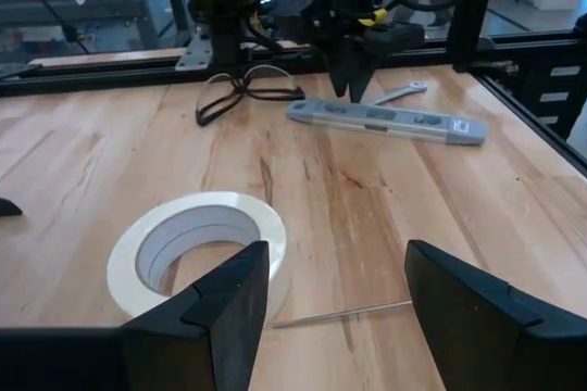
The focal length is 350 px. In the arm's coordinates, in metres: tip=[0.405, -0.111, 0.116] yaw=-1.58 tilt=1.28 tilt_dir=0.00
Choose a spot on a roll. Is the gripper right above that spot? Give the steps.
Roll: at (198, 252)
Spot straight below the gripper: below the image
Offset right in the image ≈ -0.100 m
Offset up in the image ≈ 0.119 m
Image right, in the arm's axes = (cos(yaw), sin(yaw)) = (cos(-1.58), sin(-1.58)) = (-0.009, -1.000)
Image up, in the arm's axes = (-sin(yaw), cos(yaw)) = (1.000, -0.009)
Move = offset right × image right + offset up × image up = -0.100 × (-0.009, -1.000) + 0.119 × (1.000, -0.009) = (0.120, 0.099) m
Goal = tip + move = (0.405, -0.111) + (0.120, 0.099) = (0.525, -0.012) m
Length of the move = √(0.120² + 0.099²) = 0.156 m
Lined up (within 0.02 m)? 0.156 ≥ 0.02, so no
